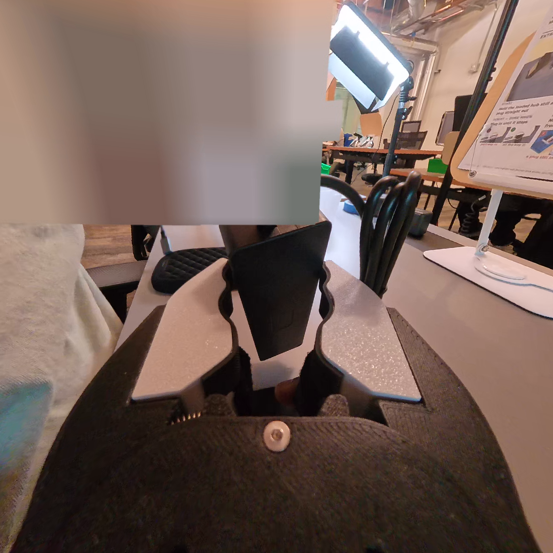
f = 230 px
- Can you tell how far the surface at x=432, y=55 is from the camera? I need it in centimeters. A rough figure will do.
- 443 centimeters
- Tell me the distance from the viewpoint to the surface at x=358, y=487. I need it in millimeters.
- 43 millimeters
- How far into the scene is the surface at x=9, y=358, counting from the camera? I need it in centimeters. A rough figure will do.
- 14 centimeters
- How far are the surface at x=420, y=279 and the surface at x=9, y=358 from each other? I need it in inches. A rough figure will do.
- 19 inches
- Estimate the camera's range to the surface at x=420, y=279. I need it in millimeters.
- 403 millimeters
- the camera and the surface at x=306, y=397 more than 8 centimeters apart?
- Yes
